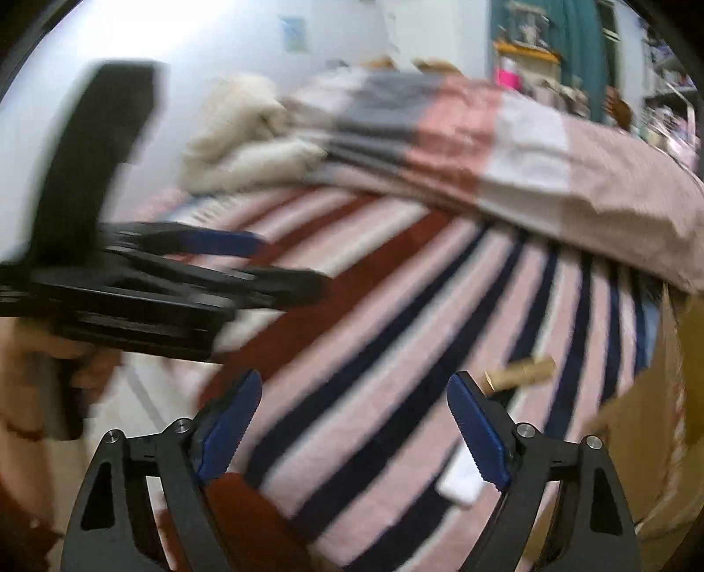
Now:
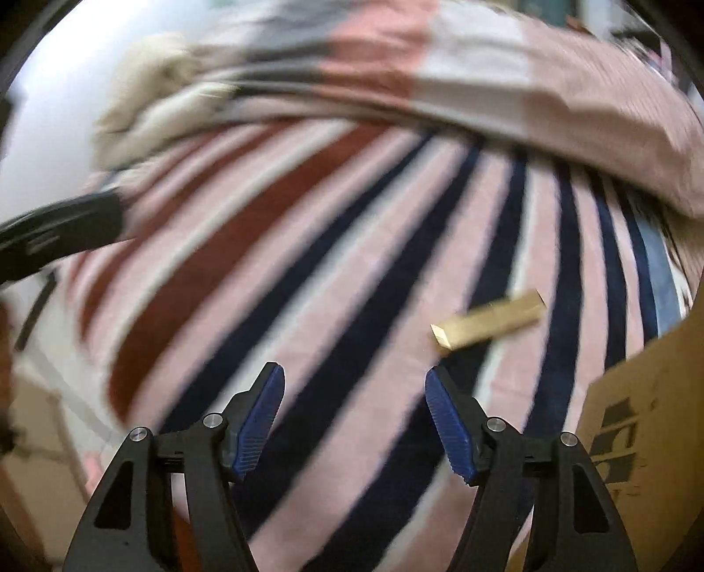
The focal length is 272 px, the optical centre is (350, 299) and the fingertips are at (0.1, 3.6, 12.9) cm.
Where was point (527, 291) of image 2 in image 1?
[545, 357]
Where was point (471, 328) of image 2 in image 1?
[507, 377]
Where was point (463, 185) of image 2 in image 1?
[509, 274]
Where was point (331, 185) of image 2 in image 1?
[415, 264]
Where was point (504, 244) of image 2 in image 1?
[533, 323]
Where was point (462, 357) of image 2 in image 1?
[497, 398]
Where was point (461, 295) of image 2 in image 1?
[501, 357]
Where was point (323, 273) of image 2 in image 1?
[412, 332]
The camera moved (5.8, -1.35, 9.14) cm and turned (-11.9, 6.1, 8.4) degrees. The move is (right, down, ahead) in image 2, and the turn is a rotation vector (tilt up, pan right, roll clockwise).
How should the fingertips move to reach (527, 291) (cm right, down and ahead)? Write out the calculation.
In image 1: (545, 357)
Lens distortion: too large to triangulate
Depth ~ 18.4 cm
Right of the camera ~ 14.1 cm
Down from the camera ~ -0.7 cm
Offset = (right, down, depth) - fingertips = (14.1, -0.7, 18.4) - (0.1, 3.6, 12.9) = (14.0, -4.3, 5.5) cm
Is that point where the fingertips would close? no
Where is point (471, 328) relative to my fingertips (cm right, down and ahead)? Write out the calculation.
In image 1: (507, 377)
Lens distortion: too large to triangulate
Depth ~ 16.1 cm
Right of the camera ~ 7.7 cm
Down from the camera ~ 1.9 cm
Offset = (right, down, depth) - fingertips = (7.7, 1.9, 16.1) - (0.1, 3.6, 12.9) = (7.6, -1.7, 3.2) cm
Is that point where the fingertips would close? no
